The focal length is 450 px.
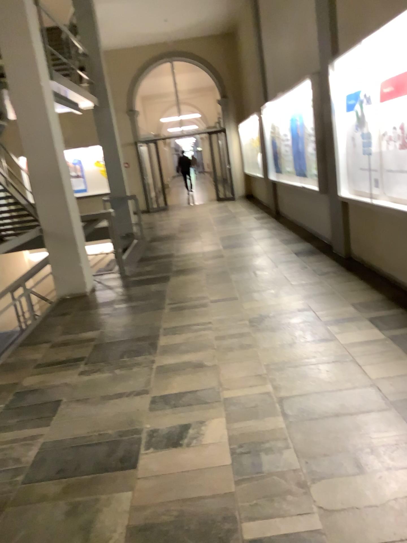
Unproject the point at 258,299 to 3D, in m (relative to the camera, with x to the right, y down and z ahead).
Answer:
(0.53, 0.28, 4.37)

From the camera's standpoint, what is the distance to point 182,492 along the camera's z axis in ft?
6.46

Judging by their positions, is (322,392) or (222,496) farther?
(322,392)

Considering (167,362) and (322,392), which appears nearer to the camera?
(322,392)

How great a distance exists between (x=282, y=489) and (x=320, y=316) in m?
2.01

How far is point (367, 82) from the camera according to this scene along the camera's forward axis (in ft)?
13.3

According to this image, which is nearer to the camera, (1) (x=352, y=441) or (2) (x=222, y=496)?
(2) (x=222, y=496)

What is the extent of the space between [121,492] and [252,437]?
68 cm

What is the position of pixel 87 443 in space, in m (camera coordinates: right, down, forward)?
(-0.63, 0.94, 2.43)

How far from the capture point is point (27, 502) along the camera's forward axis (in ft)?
6.70

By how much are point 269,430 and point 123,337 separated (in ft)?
6.28

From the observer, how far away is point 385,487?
5.99ft

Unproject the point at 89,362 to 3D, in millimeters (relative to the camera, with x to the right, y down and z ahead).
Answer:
(-890, 716, 3475)

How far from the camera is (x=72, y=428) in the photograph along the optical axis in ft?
8.53

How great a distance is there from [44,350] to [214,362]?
1584mm

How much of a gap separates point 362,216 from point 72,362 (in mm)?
3169

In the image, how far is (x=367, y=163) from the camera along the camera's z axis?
4285mm

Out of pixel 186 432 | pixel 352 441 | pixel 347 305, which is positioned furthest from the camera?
pixel 347 305

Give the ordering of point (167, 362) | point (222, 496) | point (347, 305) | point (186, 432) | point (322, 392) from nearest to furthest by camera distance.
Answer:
point (222, 496)
point (186, 432)
point (322, 392)
point (167, 362)
point (347, 305)

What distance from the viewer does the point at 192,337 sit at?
3693mm

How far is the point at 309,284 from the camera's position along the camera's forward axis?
4.61 meters

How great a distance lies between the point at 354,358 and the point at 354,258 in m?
2.24

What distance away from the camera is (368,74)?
13.1 feet
